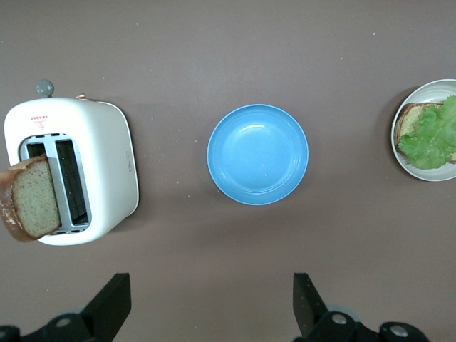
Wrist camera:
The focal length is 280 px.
How far should the fingers shift up or down, in the wrist frame, to be in line with the toaster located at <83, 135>? Answer in cm. Roughly 9.8 centimetres up.
Figure out the distance from the fingertips to the bread slice located at <30, 216>. Answer in cm. roughly 32.0 centimetres
Along the tool's pointing axis, how far past the tip is the toaster? Answer in cm. 23.8 centimetres from the fingertips.
